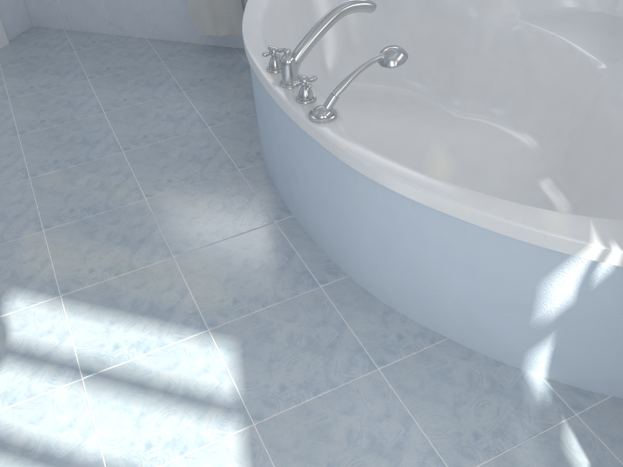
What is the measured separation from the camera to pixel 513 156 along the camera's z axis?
2330 millimetres

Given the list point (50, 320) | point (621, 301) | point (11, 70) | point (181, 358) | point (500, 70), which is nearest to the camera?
point (621, 301)

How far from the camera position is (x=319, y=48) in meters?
2.73

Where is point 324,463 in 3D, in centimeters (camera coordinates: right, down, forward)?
(3, 51, 152)

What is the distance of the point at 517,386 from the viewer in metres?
1.63

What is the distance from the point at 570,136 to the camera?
7.14 ft

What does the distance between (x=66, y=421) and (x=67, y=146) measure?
1279 mm

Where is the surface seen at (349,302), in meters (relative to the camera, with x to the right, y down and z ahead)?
(0.11, 0.19, 1.89)

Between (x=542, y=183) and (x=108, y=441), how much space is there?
1494 mm

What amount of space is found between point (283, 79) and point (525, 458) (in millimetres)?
1156

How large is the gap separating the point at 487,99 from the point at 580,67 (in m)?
0.40

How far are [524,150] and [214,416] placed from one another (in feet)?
4.59

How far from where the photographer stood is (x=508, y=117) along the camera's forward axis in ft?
8.06

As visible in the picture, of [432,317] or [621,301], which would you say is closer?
[621,301]

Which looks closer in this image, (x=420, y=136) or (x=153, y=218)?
(x=153, y=218)

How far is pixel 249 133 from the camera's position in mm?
2599

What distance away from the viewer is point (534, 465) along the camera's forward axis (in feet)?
4.85

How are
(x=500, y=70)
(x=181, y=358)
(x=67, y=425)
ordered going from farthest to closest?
(x=500, y=70), (x=181, y=358), (x=67, y=425)

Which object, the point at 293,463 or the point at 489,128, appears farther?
the point at 489,128

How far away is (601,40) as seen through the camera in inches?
87.4

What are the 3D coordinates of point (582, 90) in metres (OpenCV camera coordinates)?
(0.88, -0.46, 2.17)

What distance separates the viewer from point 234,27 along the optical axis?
120 inches

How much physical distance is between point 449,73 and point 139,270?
137 centimetres
